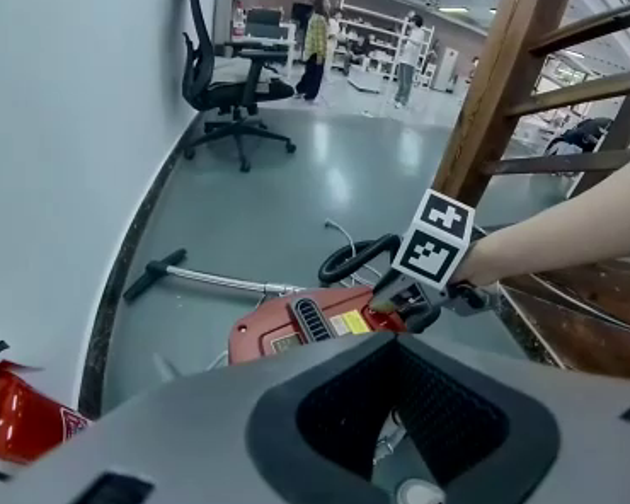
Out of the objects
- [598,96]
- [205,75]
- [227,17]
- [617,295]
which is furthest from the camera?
[227,17]

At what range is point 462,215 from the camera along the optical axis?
9.85 inches

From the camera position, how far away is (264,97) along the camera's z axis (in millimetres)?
1271

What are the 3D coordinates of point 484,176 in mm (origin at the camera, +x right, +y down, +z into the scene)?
(595, -266, 753)

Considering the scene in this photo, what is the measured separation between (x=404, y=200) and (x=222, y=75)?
1198 millimetres

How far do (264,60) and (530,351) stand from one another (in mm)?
1694

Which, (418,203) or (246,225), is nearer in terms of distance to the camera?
(246,225)

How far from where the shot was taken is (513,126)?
613mm

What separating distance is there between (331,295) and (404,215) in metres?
1.036

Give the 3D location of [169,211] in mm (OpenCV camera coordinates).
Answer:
(-674, -164, 1172)

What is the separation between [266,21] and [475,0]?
3.981 m

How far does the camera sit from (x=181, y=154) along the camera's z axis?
152.6 centimetres

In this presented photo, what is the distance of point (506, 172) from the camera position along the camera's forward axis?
64.8cm

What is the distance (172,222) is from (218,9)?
6.406ft

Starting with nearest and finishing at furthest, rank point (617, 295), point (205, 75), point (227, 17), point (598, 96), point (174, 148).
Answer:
point (598, 96), point (617, 295), point (205, 75), point (174, 148), point (227, 17)

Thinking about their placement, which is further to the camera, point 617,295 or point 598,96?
point 617,295

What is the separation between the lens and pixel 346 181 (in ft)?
4.919

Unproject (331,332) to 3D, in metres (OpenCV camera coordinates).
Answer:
(0.018, 0.101, 0.323)

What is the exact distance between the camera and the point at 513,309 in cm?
76.1

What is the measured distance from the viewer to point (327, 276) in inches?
31.81

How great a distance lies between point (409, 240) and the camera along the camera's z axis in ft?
0.849

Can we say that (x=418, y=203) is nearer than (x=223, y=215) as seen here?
No

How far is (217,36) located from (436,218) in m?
2.600
